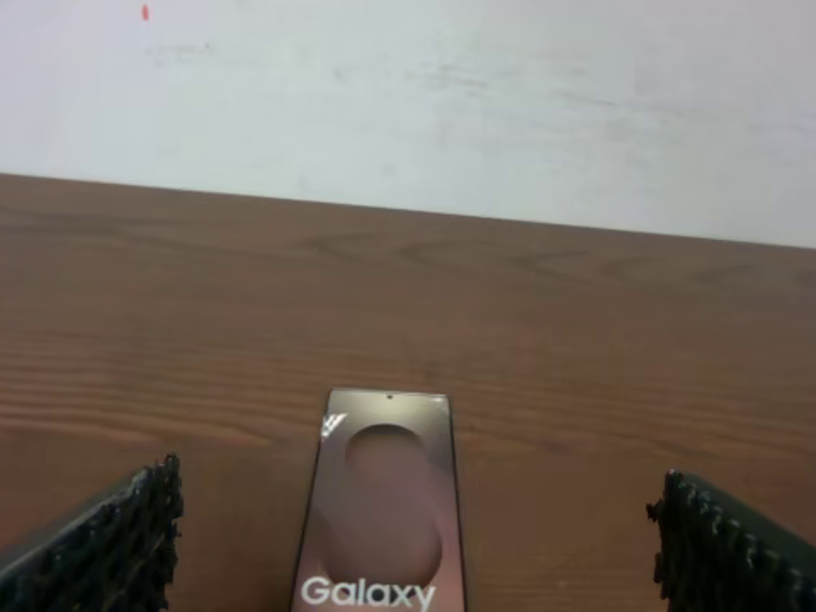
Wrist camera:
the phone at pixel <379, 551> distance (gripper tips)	18 cm
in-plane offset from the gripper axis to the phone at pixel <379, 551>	left: 2 cm and down: 14 cm
